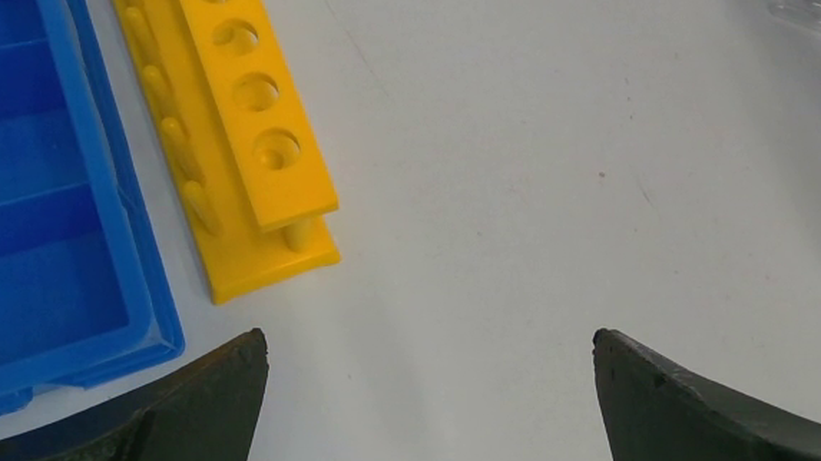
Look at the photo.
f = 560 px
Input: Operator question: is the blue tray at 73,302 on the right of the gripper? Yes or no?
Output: no
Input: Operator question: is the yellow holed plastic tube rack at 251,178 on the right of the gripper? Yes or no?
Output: no
